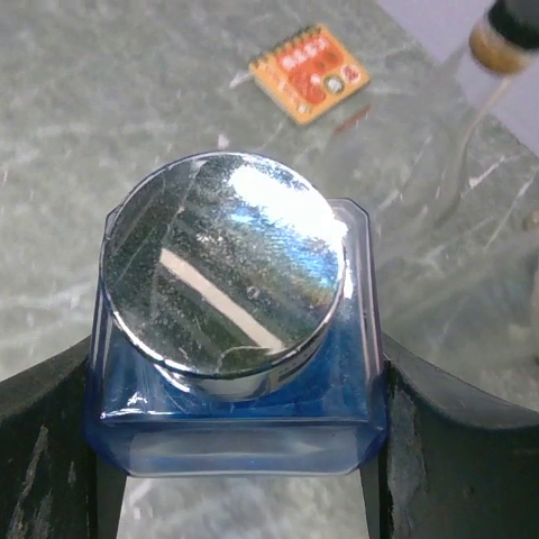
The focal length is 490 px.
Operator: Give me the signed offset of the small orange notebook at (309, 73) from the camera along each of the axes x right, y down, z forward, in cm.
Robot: [4.1, -19.1, 47.9]
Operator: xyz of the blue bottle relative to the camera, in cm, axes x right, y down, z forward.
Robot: [-0.5, 1.7, 7.4]
